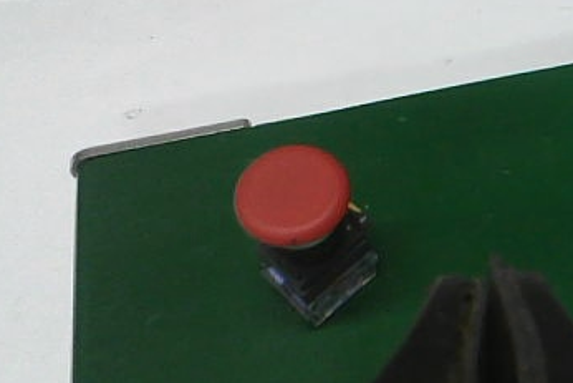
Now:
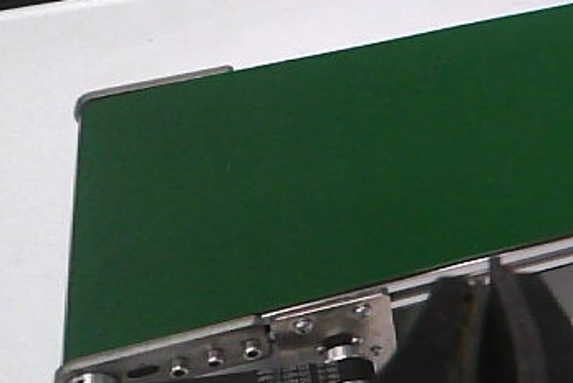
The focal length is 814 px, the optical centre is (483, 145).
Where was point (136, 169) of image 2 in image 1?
[142, 254]
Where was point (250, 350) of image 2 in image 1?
out of view
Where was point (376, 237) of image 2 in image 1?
hidden
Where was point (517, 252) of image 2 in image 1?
out of view
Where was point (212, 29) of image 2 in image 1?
[221, 25]
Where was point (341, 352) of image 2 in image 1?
out of view
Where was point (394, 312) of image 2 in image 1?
out of view
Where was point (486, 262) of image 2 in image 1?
out of view
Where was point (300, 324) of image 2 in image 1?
out of view
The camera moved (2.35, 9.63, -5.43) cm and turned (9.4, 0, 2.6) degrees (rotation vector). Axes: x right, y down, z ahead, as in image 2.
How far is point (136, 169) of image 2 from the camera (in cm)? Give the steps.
Same point in image 1: (142, 254)
Lens distortion: small
With the camera's turn undone = (142, 254) rotated by (-9.4, 0, -2.6) degrees = (138, 411)
Shift in y = 411 - 169 = 242 px
Pixels from centre = 411 - 145 = 266 px
Depth = (focal length · move down - pixels from centre · move ahead) / shift = (814 · 9.63 - 266 · (-5.43)) / 242 = (7838.82 - (-1444.38)) / 242 = 9283.2 / 242 = 38.4 cm
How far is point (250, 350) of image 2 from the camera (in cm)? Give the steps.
Same point in image 1: out of view, so can't triangulate
Depth by eye ≈ 33.4 cm
